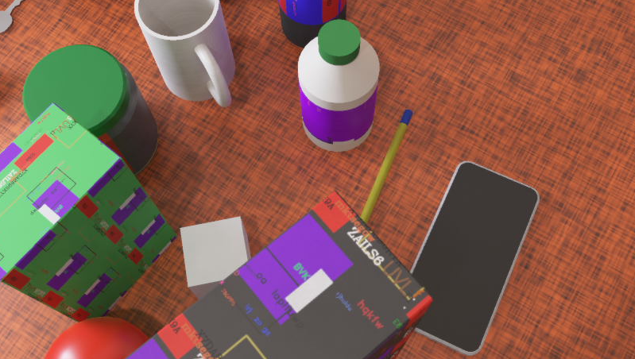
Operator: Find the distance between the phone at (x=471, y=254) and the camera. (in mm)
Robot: 571 mm
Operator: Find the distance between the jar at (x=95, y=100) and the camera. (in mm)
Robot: 524 mm
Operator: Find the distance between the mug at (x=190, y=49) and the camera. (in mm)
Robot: 556 mm
